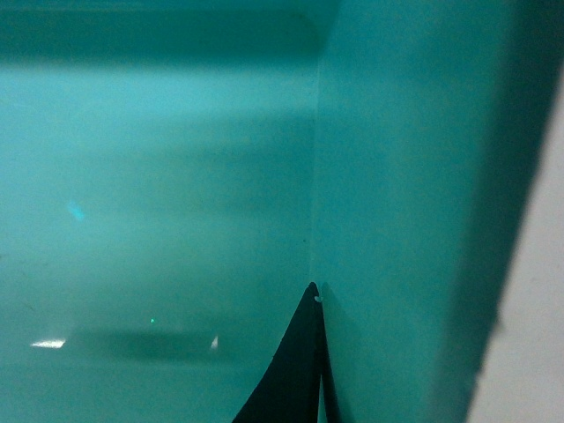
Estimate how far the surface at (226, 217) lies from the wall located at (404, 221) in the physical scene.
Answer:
about 9.0 cm
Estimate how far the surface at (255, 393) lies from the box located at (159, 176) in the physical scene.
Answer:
about 9.5 cm
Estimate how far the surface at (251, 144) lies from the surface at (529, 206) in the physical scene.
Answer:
about 10.3 cm
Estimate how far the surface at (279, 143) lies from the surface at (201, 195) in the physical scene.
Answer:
about 3.6 cm
